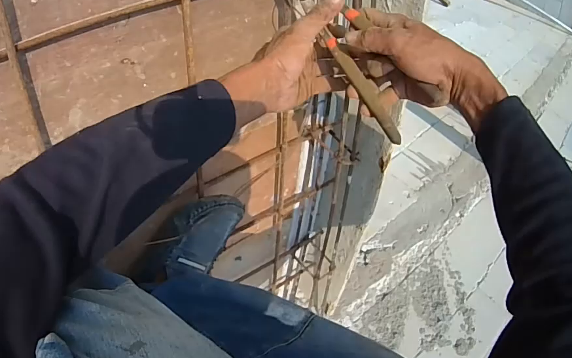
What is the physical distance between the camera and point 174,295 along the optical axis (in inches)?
19.41

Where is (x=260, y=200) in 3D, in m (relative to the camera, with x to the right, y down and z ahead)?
(-0.043, 0.037, 0.699)

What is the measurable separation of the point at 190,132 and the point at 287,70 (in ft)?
0.388

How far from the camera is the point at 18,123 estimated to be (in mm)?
325

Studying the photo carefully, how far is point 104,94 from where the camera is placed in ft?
1.251

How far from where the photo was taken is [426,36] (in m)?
0.324

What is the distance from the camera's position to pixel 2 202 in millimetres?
214

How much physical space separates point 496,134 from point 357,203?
0.467 metres

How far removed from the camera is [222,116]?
1.113 feet

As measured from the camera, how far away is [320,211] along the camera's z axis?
34.39 inches

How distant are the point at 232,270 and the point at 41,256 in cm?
59.0

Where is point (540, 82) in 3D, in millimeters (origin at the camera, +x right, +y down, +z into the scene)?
(1857, -593, 2393)

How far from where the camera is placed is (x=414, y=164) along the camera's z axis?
155.4 cm

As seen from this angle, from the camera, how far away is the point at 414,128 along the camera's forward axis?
1737mm

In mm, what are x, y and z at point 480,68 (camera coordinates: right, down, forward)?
(170, -86, 306)
